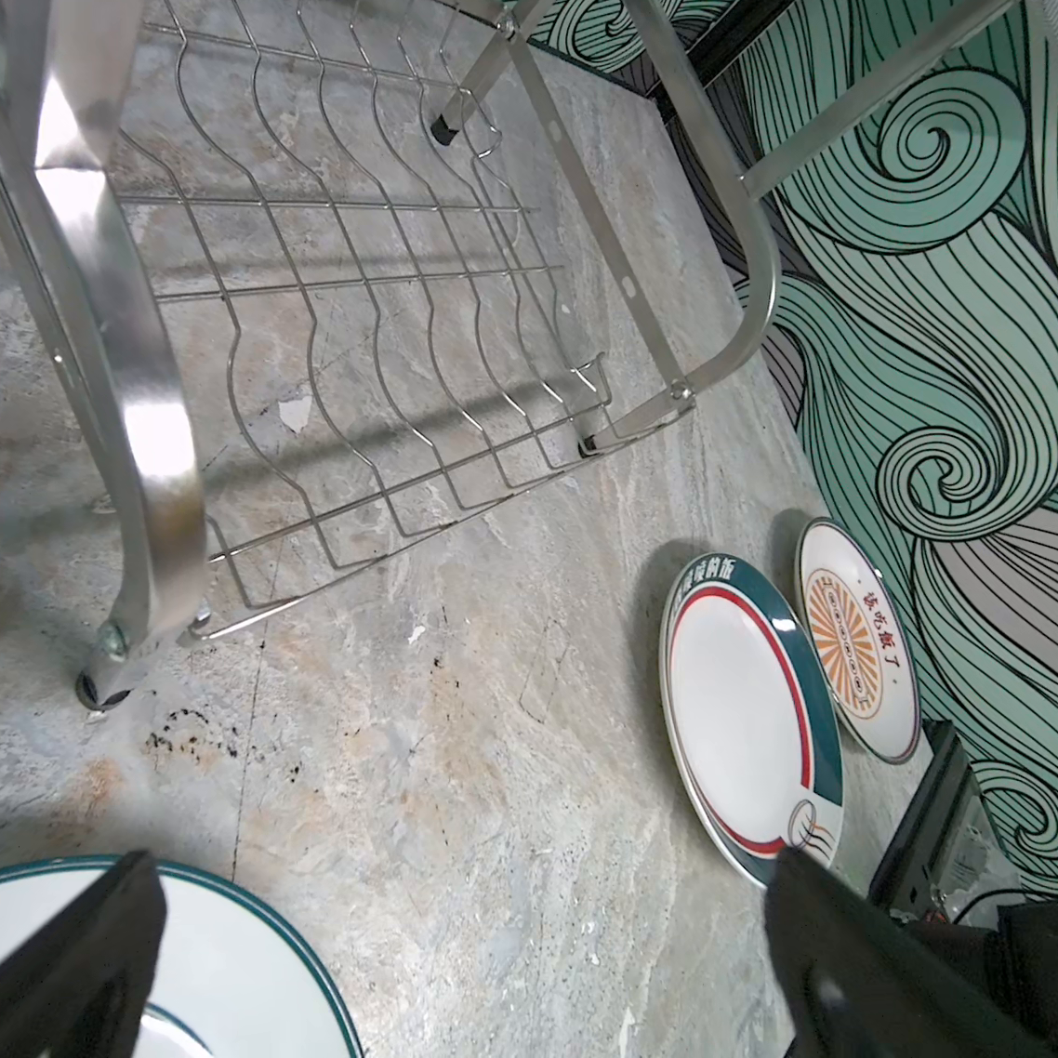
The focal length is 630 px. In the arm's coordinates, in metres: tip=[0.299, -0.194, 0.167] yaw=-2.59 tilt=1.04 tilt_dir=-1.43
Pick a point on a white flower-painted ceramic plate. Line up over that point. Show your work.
White flower-painted ceramic plate: pixel (244, 994)
Spot straight below the gripper: (186, 858)
Gap right in the picture ~ 0.024 m
Gap up in the picture ~ -0.037 m
Picture right, in the arm's axes = (cos(yaw), sin(yaw)) = (cos(-2.59), sin(-2.59)) = (-0.852, -0.524)
Picture up, in the arm's axes = (-sin(yaw), cos(yaw)) = (0.524, -0.852)
Move = gap right * picture right + gap up * picture up = 0.024 * (-0.852, -0.524) + (-0.037) * (0.524, -0.852) = (-0.040, 0.019) m
Goal = tip + move = (0.299, -0.194) + (-0.040, 0.019) = (0.259, -0.175) m
Length of the move = sqrt((-0.040)**2 + 0.019**2) = 0.044 m
Lined up already (within 0.02 m)? 0.044 >= 0.02, so no
